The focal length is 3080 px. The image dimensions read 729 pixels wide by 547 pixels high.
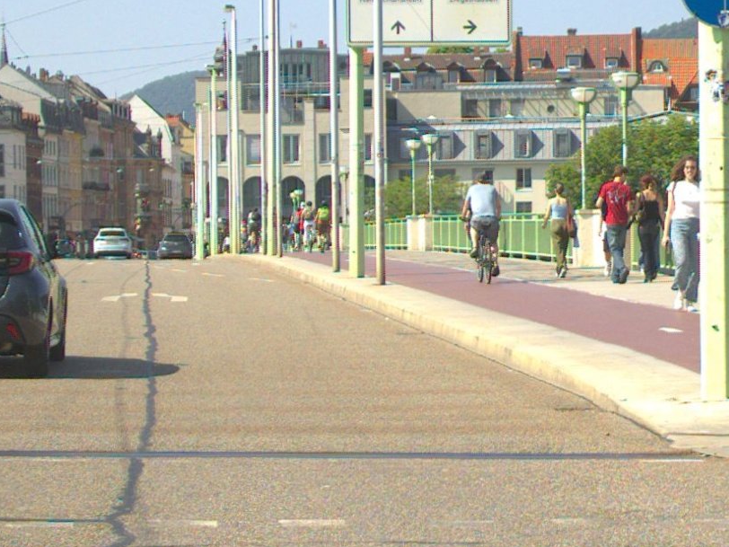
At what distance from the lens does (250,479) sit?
52.0 ft

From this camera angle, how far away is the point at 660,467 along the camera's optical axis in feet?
54.5

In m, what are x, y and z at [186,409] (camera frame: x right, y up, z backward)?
(-1.19, -0.90, -20.64)

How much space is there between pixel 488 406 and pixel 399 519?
6968 mm

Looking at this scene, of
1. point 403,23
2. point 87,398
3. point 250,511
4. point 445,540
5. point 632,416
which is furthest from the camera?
point 403,23

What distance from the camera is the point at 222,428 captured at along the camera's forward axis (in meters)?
19.2

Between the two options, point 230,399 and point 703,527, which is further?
point 230,399

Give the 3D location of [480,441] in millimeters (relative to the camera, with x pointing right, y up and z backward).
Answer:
(696, -998, -18455)

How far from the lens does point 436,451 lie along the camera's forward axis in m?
17.7

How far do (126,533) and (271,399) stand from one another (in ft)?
26.6

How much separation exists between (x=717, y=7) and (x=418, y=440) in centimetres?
413

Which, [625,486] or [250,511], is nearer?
[250,511]

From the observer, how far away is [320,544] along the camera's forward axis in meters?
13.1

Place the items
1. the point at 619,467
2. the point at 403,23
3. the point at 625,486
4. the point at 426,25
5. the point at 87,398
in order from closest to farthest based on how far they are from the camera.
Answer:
the point at 625,486 → the point at 619,467 → the point at 87,398 → the point at 403,23 → the point at 426,25

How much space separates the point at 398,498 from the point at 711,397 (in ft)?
19.1

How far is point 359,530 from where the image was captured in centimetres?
1350

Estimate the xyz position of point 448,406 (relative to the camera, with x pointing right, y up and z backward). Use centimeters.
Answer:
(57, -90, -2098)

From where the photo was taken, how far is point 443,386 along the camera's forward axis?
23.0 m

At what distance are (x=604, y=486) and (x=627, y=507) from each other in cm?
95

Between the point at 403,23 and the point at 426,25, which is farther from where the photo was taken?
the point at 426,25

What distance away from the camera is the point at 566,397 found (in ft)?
72.4

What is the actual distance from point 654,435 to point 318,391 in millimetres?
4328

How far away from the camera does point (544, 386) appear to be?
22900 mm
